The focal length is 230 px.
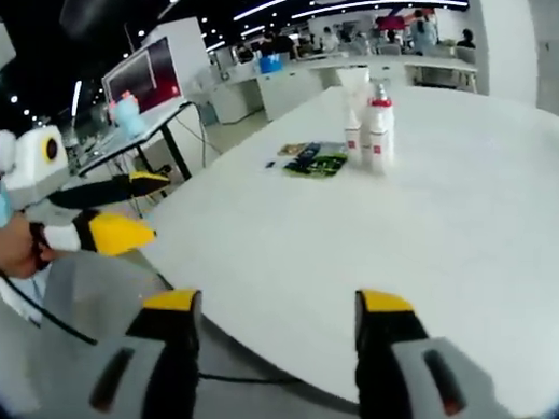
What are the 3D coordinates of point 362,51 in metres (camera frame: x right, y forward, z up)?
(1.824, 3.729, 3.360)

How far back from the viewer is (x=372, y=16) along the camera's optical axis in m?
3.447

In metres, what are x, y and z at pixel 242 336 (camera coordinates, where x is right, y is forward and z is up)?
(-0.039, 0.218, -0.141)

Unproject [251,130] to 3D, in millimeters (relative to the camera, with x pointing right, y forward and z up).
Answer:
(-395, 3043, 1111)

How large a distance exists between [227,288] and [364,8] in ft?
19.656

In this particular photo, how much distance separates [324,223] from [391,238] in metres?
0.100

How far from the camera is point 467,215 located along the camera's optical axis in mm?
247

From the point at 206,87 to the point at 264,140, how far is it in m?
3.766

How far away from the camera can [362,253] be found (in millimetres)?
266

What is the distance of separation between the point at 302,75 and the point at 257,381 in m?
2.899

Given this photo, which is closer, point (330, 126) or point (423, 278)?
point (423, 278)

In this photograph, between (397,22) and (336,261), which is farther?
(397,22)

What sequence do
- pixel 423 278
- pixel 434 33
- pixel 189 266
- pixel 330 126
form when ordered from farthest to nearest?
pixel 434 33, pixel 330 126, pixel 189 266, pixel 423 278

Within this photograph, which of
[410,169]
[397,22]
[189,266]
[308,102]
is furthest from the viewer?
[397,22]

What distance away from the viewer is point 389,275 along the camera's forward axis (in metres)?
0.231

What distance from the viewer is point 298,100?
2.679m

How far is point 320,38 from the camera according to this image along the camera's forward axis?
168.88 inches

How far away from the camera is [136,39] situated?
3016 millimetres

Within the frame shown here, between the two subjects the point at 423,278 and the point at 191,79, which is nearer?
the point at 423,278

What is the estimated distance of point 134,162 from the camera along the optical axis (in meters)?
1.521

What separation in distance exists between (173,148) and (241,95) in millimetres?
3156

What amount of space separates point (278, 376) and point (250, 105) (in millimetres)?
4009

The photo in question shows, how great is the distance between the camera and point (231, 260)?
31.4 cm
